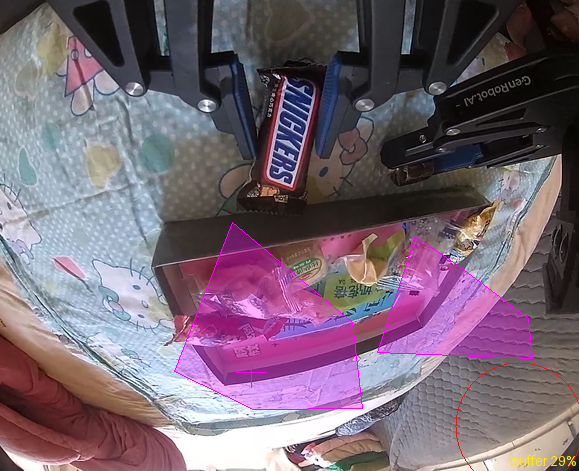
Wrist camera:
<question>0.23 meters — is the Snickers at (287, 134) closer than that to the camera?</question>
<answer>yes</answer>
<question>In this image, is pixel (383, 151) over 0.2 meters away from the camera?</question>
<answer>no</answer>
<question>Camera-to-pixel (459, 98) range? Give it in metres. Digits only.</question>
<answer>0.070</answer>
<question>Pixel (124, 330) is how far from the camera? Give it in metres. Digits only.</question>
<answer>0.213</answer>
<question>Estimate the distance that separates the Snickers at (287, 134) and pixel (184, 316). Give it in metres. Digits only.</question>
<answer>0.127</answer>
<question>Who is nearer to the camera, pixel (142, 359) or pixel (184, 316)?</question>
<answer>pixel (184, 316)</answer>
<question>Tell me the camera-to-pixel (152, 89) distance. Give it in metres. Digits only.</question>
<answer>0.064</answer>
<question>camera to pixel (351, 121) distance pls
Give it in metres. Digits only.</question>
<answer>0.086</answer>
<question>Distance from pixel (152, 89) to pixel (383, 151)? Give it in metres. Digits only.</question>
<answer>0.140</answer>
